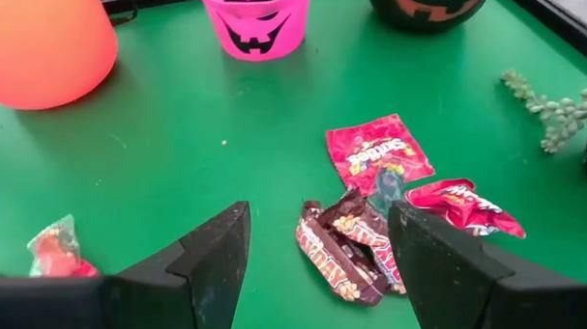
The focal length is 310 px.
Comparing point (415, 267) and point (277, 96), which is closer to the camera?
point (415, 267)

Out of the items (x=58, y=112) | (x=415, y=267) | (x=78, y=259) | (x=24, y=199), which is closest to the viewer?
(x=415, y=267)

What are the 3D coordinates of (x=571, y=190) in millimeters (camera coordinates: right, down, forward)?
(245, 23, 276)

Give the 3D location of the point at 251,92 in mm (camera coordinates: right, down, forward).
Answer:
(-47, -82, 355)

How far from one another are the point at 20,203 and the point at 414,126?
0.384 meters

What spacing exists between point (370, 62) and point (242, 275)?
13.50 inches

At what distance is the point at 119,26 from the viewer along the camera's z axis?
43.5 centimetres

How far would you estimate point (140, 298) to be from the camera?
42 mm

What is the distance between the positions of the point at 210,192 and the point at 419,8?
12.37 inches

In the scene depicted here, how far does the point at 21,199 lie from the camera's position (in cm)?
28.5

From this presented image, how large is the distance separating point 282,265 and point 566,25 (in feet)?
1.478

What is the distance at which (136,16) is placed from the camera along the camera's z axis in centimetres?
44.5

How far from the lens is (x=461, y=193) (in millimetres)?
245

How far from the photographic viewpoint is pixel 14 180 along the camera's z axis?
0.296 metres

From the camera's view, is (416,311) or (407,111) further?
(407,111)

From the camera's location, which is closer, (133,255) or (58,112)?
(133,255)

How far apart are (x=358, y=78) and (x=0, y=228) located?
14.90 inches

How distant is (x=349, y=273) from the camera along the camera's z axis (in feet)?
0.738

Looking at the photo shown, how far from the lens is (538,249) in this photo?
249mm

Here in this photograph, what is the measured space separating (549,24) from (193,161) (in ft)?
1.555

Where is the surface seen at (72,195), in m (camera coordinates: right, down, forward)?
(-0.206, 0.029, 0.286)

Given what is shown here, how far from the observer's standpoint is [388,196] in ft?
0.867

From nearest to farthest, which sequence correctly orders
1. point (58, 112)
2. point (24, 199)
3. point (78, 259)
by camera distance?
point (78, 259) → point (24, 199) → point (58, 112)
